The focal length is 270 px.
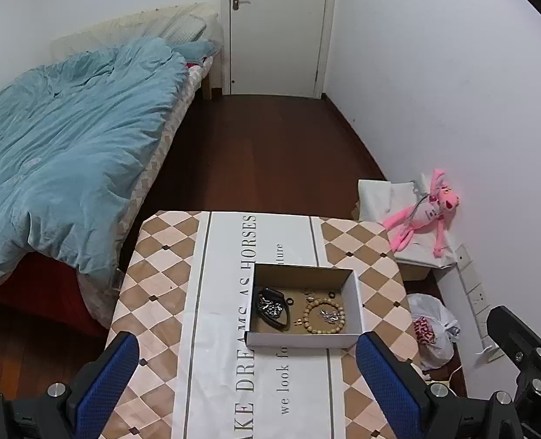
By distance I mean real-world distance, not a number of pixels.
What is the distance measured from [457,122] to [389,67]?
637 millimetres

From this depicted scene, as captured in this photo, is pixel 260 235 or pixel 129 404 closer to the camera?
pixel 129 404

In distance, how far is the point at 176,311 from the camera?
424 mm

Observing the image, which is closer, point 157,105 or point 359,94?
point 157,105

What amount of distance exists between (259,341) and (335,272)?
0.571ft

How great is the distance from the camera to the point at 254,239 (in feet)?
1.825

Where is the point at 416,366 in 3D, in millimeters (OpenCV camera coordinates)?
(278, 256, 382)

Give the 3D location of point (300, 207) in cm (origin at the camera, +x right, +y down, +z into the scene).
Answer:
(14.7, -6.1, 130.4)

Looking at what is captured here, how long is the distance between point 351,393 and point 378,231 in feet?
1.244

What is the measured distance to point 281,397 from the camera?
341 mm

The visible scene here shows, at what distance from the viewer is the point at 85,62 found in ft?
4.136

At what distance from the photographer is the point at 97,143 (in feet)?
1.775

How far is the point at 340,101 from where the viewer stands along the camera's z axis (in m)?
2.027

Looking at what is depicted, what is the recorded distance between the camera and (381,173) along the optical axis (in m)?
1.482

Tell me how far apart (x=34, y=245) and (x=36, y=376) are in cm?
70.7

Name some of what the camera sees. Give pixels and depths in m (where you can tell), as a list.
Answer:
- white plastic bag [435, 330]: 0.697 m
- white door [279, 26]
- wooden bead bracelet [324, 317]
- bed [40, 178]: 0.400 m
- dark oval dish [273, 311]: 0.436 m
- pink plush toy [429, 217]: 0.913 m

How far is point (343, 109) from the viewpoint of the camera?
197.1 cm

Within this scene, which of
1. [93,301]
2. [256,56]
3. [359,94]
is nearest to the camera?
[93,301]
